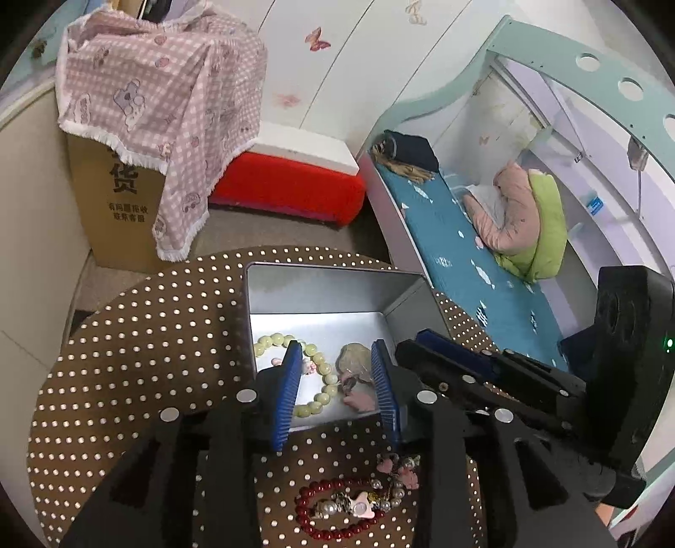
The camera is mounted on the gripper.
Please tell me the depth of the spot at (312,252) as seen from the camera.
10.5 in
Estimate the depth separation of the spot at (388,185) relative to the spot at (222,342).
38.7 in
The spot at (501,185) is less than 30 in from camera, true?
no
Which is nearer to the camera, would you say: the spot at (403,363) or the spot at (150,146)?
the spot at (403,363)
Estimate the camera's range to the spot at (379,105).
46.1 in
